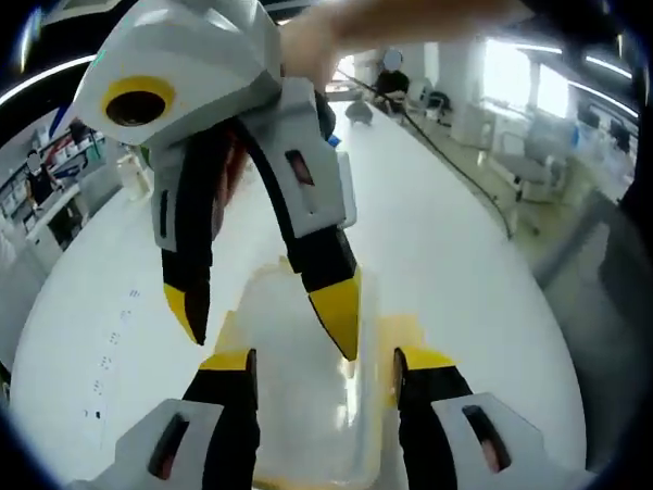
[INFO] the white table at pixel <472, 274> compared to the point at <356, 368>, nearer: point at <356, 368>
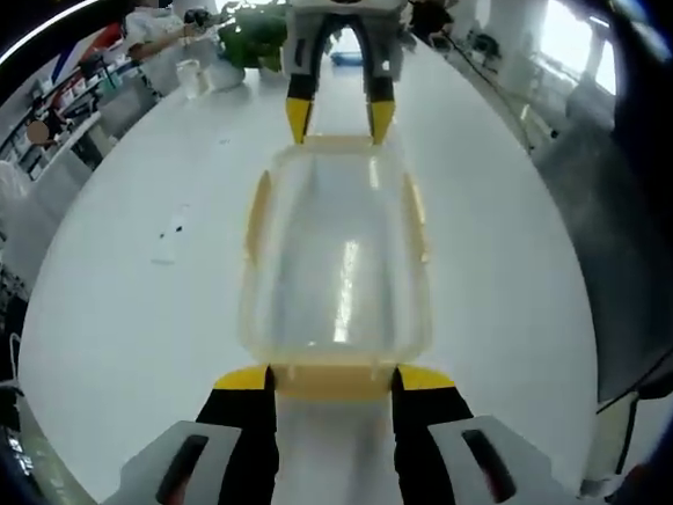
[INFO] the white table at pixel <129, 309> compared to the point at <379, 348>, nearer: point at <379, 348>
